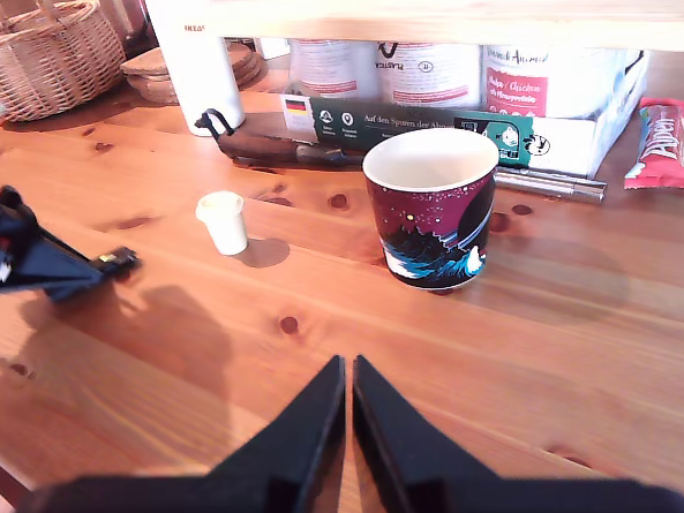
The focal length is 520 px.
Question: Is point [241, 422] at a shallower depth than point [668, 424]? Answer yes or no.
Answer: no

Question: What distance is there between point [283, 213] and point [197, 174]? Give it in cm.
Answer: 14.6 cm

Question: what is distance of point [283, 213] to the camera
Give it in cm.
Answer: 46.7 cm

